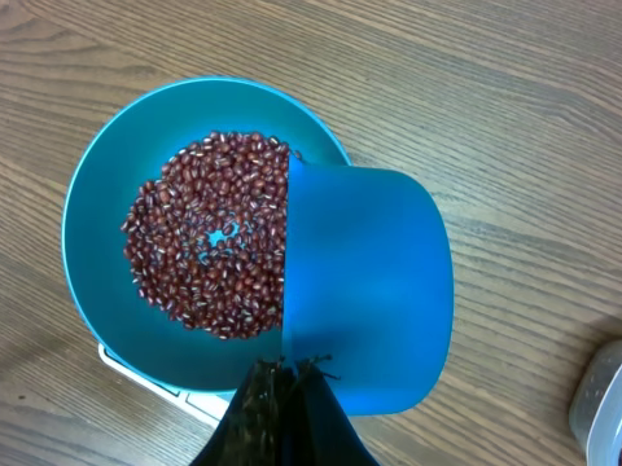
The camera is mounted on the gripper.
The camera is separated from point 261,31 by 323 mm.
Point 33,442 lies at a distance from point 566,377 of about 412 mm.
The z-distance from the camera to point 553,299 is 300 mm.
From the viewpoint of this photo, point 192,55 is 328 mm away.
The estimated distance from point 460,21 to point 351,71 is 87 mm.
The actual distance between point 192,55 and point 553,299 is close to 325 mm.
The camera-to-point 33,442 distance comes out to 331 mm.
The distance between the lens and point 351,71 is 316 mm.
